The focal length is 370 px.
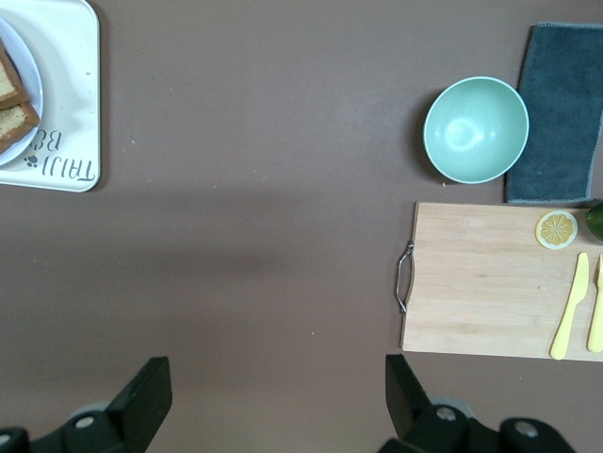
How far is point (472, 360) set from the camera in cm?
58.1

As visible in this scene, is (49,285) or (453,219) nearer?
(453,219)

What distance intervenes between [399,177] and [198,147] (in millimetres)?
297

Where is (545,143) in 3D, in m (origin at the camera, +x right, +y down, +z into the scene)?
(0.344, -0.119, 0.513)

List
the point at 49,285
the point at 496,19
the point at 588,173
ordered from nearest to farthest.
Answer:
the point at 496,19, the point at 588,173, the point at 49,285

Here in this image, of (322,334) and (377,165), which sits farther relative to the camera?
(322,334)

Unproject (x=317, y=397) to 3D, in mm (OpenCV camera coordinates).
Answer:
(24, 283, 605)

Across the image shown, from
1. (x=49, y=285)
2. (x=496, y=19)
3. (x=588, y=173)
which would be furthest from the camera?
(x=49, y=285)

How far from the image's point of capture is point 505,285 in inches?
21.63

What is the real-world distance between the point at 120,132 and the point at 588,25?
66.2 cm

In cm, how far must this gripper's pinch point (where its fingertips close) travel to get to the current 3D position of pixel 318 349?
44.7

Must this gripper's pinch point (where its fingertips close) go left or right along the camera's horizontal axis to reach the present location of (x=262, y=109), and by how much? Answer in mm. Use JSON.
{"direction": "left", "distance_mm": 48}

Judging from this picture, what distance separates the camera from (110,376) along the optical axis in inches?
23.87

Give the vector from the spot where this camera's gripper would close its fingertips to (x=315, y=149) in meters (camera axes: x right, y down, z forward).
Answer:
(0.027, -0.173, 0.363)

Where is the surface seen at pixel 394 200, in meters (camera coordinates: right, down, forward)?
(0.134, -0.041, 0.539)

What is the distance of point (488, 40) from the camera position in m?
0.49

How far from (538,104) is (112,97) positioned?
1.976ft

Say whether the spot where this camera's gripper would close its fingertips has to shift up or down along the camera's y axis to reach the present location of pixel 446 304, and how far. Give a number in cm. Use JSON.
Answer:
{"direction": "down", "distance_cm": 5.7}

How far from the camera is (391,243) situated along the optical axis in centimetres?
55.2

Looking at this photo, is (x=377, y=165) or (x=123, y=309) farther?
(x=123, y=309)

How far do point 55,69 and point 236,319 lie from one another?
1.478ft

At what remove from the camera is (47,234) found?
561 mm

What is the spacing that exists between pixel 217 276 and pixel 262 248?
8.5 cm

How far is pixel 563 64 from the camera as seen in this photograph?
0.49 metres

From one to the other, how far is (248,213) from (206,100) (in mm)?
172

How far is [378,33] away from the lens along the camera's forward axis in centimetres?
49.5

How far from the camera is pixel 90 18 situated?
497 mm
